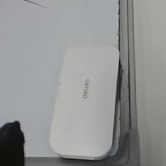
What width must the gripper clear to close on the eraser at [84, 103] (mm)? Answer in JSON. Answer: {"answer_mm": 59}
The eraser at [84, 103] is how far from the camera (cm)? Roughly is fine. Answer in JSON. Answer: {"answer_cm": 35}
